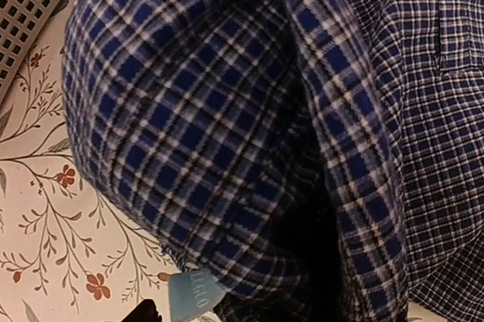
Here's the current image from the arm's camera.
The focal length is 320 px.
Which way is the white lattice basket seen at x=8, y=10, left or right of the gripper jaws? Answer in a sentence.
To bring the tool in line with the white lattice basket seen at x=8, y=10, nudge it left.
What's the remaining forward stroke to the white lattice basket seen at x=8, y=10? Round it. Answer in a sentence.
Projected onto the approach axis, the distance from the fingertips to the white lattice basket seen at x=8, y=10 comes to 5 in.
